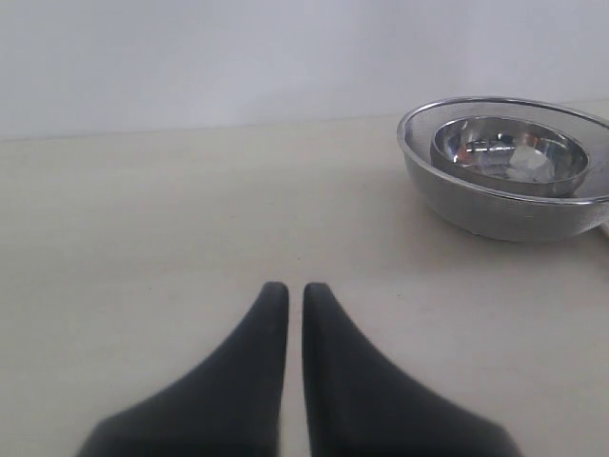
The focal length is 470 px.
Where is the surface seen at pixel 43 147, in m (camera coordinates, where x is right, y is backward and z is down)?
(-0.354, -0.647, -0.082)

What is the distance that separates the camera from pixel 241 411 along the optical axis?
0.059 meters

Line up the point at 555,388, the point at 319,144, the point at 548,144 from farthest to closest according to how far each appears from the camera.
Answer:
the point at 319,144 > the point at 548,144 > the point at 555,388

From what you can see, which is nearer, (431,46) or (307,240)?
(307,240)

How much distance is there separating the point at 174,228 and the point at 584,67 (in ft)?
2.110

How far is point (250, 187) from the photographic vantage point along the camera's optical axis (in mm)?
537

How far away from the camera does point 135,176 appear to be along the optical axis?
56.7 cm

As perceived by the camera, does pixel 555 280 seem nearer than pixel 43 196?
Yes

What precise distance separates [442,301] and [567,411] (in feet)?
0.362

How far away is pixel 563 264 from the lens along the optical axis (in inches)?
16.04

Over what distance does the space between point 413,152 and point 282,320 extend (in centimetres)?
34.4

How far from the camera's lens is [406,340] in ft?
1.122

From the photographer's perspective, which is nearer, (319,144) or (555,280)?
(555,280)

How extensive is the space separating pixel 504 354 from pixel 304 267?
0.560 feet

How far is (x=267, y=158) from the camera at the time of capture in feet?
1.967

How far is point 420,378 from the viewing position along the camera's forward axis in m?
0.314

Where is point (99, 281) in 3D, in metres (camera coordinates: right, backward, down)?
(-0.175, -0.406, 0.064)

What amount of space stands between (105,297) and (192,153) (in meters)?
0.270

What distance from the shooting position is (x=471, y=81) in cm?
70.4

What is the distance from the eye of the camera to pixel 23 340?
35.2 centimetres

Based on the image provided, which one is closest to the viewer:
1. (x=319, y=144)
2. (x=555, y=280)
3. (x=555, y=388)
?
(x=555, y=388)

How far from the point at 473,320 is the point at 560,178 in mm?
178

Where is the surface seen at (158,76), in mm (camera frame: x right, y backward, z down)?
(-195, -636, -176)
